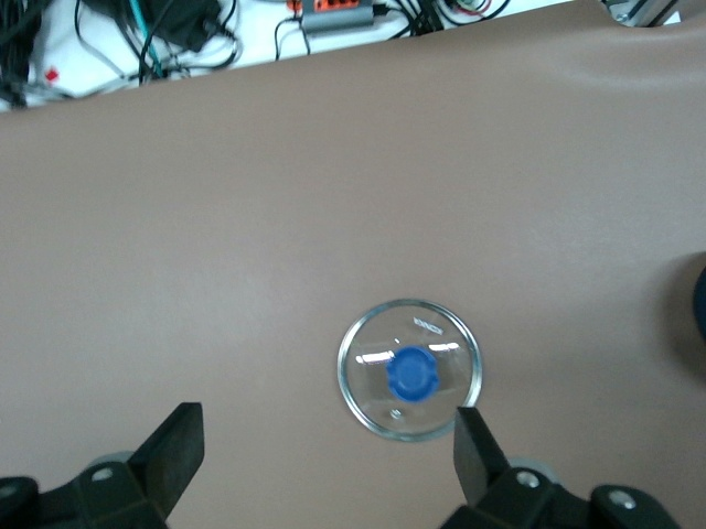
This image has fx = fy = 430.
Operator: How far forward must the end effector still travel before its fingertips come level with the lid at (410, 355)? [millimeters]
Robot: That'd be 308 mm.
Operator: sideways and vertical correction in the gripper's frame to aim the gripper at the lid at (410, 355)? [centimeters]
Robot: You'd move 7.0 cm right and 6.1 cm down.
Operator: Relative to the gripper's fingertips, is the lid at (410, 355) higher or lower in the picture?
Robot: In the picture, the lid at (410, 355) appears higher than the gripper's fingertips.
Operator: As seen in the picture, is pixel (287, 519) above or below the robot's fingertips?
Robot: Pixel (287, 519) appears below the robot's fingertips in the picture.
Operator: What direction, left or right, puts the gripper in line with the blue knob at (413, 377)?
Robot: For the blue knob at (413, 377), it's right.
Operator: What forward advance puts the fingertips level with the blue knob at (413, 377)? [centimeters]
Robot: Still 30.3 cm.
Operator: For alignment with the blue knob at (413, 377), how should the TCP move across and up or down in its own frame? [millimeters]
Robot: Shift 72 mm right and 85 mm down.
